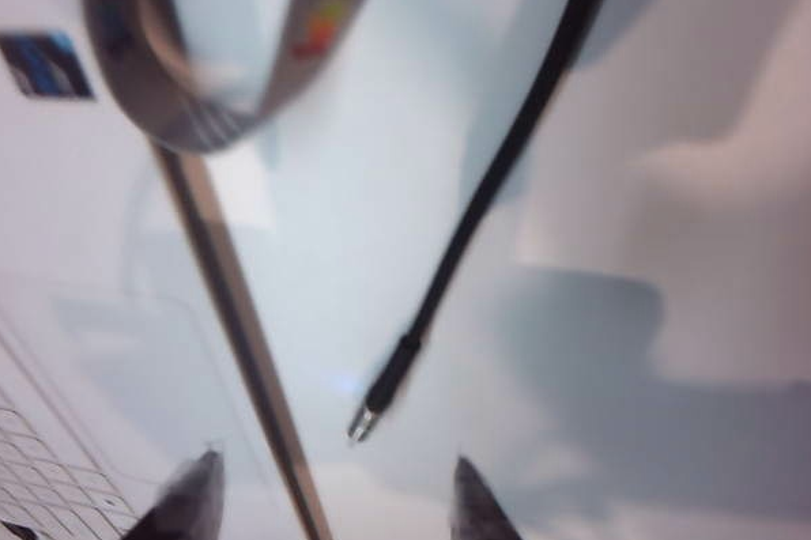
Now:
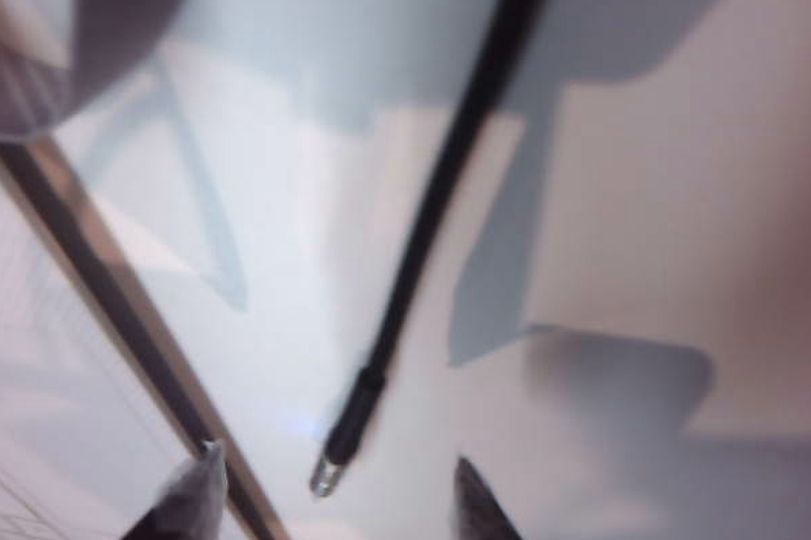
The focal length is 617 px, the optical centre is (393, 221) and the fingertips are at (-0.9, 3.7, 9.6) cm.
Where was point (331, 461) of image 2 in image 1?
[369, 408]
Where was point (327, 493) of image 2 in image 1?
[362, 438]
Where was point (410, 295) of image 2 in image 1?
[447, 281]
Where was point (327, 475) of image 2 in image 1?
[365, 421]
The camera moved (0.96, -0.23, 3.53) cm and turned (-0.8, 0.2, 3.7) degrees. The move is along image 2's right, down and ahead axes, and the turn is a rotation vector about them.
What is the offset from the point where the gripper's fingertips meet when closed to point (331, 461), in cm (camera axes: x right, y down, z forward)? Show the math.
In image 1: (369, 408)
Lens distortion: small
With the camera's turn undone = (369, 408) rotated by (0.8, -0.2, -3.7) degrees = (379, 400)
Parallax in y = 400 − 461 = -61 px
Pixels from centre = 400 − 221 = 179 px
Depth = (focal length × move down − pixels from centre × move ahead) ÷ parallax = (617 × (-0.23) − 179 × 3.53) ÷ (-61) = (-141.91 − 631.87) ÷ (-61) = -773.78 ÷ (-61) = 12.7 cm
Right of the camera = (x − centre x) × depth ÷ focal length = (331 − 393) × 12.7 ÷ 617 = -1.3 cm
Down from the camera = (y − centre y) × depth ÷ focal length = (461 − 221) × 12.7 ÷ 617 = 4.9 cm
From the fingertips = (right, down, depth) − fingertips = (-1.3, 4.9, 12.7) − (-0.9, 3.7, 9.6) = (-0.4, 1.2, 3.1) cm
Would the fingertips close on that exact spot? no
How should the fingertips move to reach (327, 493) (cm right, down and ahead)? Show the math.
In image 1: (362, 438)
Lens distortion: small
With the camera's turn undone = (362, 438) rotated by (0.8, -0.2, -3.7) degrees = (374, 430)
Parallax in y = 430 − 493 = -63 px
Pixels from centre = 430 − 221 = 209 px
Depth = (focal length × move down − pixels from centre × move ahead) ÷ parallax = (617 × (-0.23) − 209 × 3.53) ÷ (-63) = (-141.91 − 737.77) ÷ (-63) = -879.68 ÷ (-63) = 14.0 cm
Right of the camera = (x − centre x) × depth ÷ focal length = (327 − 393) × 14.0 ÷ 617 = -1.5 cm
Down from the camera = (y − centre y) × depth ÷ focal length = (493 − 221) × 14.0 ÷ 617 = 6.2 cm
From the fingertips = (right, down, depth) − fingertips = (-1.5, 6.2, 14.0) − (-0.9, 3.7, 9.6) = (-0.6, 2.5, 4.4) cm
Would the fingertips close on that exact spot? no
